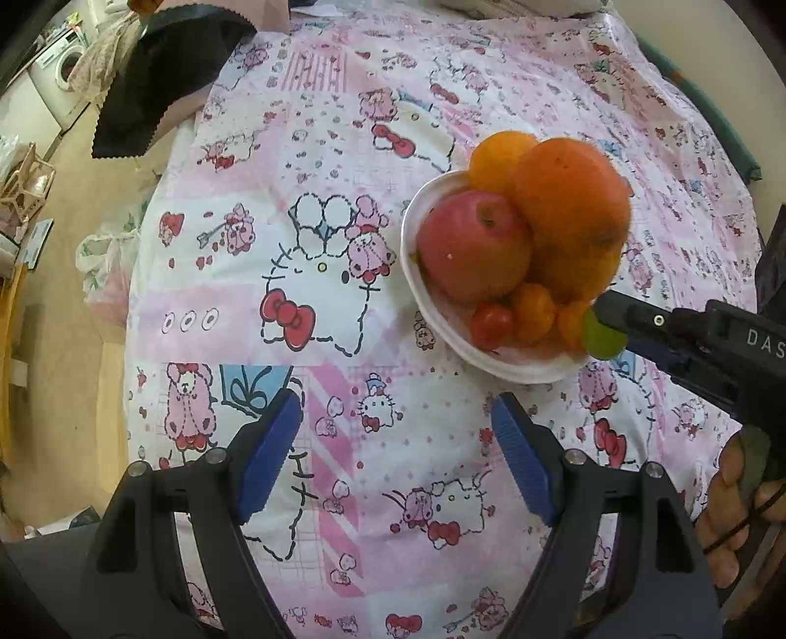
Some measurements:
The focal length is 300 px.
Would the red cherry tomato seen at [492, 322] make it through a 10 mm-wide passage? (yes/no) no
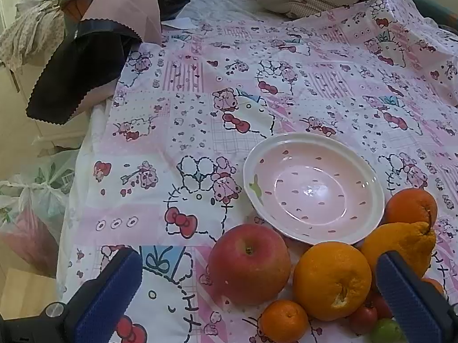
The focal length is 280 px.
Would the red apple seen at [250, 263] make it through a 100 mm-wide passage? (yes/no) yes
